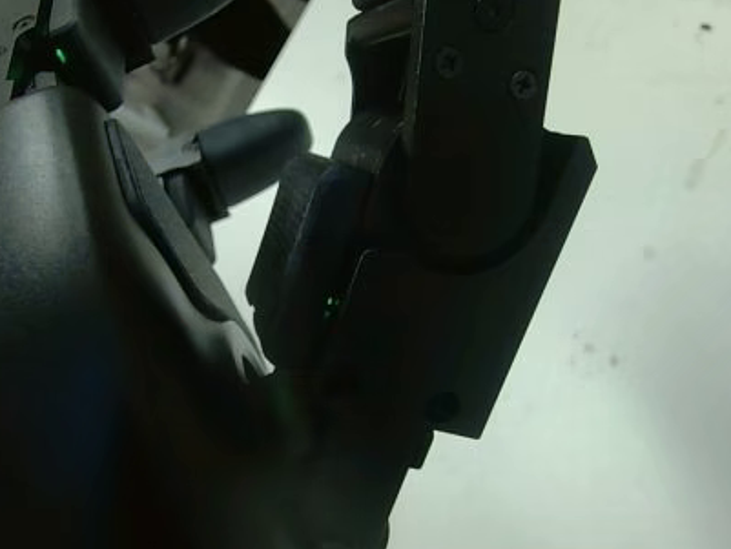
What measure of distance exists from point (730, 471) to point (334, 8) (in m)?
0.44

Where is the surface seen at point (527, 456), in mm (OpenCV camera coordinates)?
(57, 65, 213)

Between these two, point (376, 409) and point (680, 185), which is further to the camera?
point (680, 185)

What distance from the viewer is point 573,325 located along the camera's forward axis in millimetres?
218

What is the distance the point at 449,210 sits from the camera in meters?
0.07

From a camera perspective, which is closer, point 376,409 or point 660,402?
point 376,409

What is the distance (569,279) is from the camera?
22.5cm

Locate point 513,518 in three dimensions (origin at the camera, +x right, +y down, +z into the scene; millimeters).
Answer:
(51, 86, 210)

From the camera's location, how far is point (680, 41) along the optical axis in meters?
0.23

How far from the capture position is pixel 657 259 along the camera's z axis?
0.20 m

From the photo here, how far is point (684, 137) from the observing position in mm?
212

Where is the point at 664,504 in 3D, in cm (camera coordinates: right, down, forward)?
(8.6, 6.7, 18.0)

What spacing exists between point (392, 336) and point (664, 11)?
22.7 centimetres

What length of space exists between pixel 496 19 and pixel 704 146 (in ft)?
0.55

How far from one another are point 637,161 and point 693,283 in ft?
0.18

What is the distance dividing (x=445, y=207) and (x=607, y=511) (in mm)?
155

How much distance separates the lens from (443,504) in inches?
9.09

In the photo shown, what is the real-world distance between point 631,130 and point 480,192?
0.18 m

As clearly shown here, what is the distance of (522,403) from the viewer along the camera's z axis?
0.727 ft

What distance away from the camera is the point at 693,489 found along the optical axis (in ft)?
0.58
